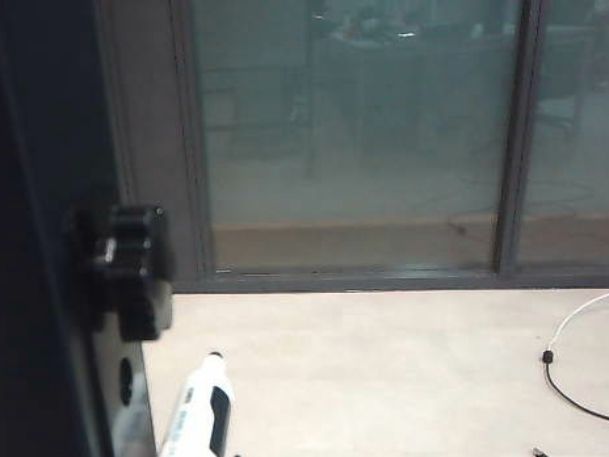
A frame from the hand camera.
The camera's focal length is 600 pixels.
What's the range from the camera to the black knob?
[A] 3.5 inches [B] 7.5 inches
[A]
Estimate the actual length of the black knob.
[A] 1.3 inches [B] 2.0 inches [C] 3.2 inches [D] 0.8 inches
[D]
